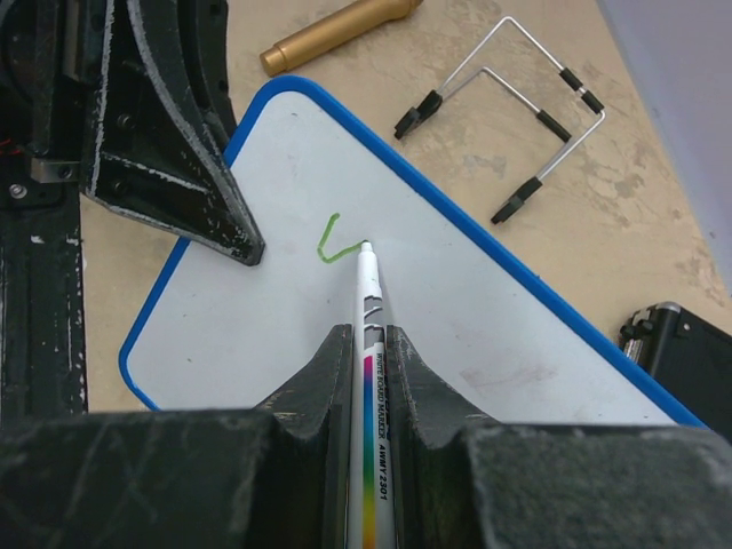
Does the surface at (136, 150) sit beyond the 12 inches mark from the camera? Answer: Nope.
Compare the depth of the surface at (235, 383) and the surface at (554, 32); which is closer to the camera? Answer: The surface at (235, 383).
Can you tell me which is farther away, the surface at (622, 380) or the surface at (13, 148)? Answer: The surface at (13, 148).
